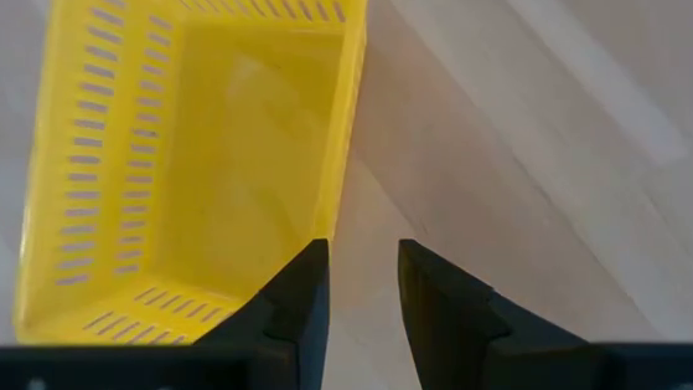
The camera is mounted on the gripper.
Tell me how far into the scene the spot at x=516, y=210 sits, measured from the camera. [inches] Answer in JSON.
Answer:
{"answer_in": 5.7}
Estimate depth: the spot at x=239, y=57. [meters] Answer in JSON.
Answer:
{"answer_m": 0.171}
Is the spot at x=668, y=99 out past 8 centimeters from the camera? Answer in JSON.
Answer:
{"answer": true}
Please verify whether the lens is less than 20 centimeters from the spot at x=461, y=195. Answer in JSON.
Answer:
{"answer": true}
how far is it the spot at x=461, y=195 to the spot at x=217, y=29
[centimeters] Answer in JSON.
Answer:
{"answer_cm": 12.7}
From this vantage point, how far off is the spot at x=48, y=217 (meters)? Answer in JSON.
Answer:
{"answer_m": 0.137}
